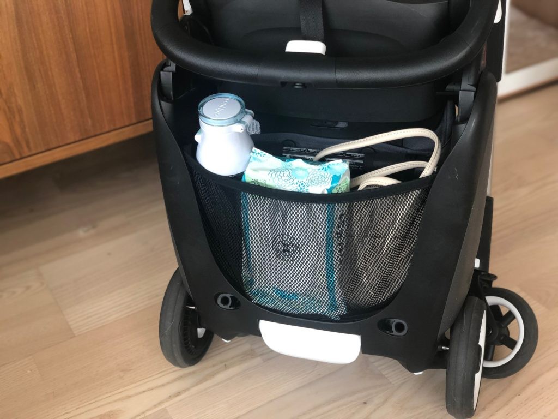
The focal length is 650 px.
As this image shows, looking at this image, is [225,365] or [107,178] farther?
[107,178]

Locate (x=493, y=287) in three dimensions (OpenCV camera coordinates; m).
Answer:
(0.31, 0.11, 0.95)

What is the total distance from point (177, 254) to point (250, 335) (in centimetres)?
25

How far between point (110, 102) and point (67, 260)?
0.99 ft

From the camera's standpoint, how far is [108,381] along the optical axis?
3.20 ft

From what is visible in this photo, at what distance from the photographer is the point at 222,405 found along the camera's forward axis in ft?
3.07

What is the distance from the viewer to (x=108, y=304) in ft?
3.64

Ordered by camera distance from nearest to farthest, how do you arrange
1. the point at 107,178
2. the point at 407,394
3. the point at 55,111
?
the point at 407,394, the point at 55,111, the point at 107,178

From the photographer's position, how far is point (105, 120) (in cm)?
117

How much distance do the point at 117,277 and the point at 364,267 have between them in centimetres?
55

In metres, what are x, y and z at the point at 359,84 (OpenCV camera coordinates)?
(0.08, -0.13, 0.65)

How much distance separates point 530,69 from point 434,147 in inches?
38.3

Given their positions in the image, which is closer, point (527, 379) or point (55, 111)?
point (527, 379)

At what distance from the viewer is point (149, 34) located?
1.12 metres

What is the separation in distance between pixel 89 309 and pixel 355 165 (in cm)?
56

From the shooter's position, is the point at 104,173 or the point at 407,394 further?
the point at 104,173

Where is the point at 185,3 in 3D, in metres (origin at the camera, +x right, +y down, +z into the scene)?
(-0.12, -0.26, 0.83)

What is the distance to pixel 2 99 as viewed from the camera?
41.3 inches

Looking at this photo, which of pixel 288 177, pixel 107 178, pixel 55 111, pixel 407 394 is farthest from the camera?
pixel 107 178

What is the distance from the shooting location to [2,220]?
50.7 inches

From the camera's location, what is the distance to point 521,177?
1.33 m

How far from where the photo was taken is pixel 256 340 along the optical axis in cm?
103

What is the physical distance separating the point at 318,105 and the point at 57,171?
32.4 inches
